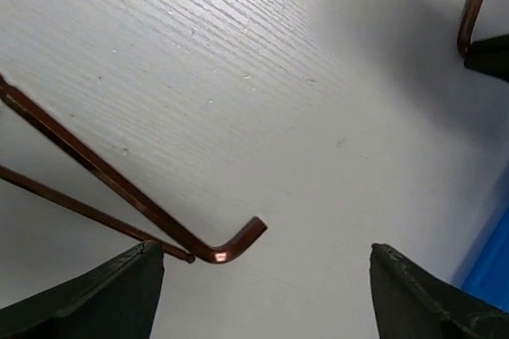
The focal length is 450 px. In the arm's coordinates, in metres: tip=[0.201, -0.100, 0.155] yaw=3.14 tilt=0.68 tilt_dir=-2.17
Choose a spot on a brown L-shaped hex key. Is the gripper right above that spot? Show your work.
Brown L-shaped hex key: at (13, 96)
Going straight down, the gripper lands at: (176, 160)
Offset right in the image ~ -0.081 m
Offset up in the image ~ 0.042 m
Image right, in the arm's axes = (cos(yaw), sin(yaw)) = (cos(3.14), sin(3.14)) = (-1.000, 0.002)
Image up, in the arm's axes = (-sin(yaw), cos(yaw)) = (-0.002, -1.000)
Move = offset right * image right + offset up * image up = -0.081 * (-1.000, 0.002) + 0.042 * (-0.002, -1.000) = (0.081, -0.042) m
Target = tip + move = (0.201, -0.100) + (0.081, -0.042) = (0.282, -0.142) m
Length of the move = sqrt(0.081**2 + (-0.042)**2) = 0.091 m
Lined up (within 0.02 m)? 0.091 >= 0.02, so no
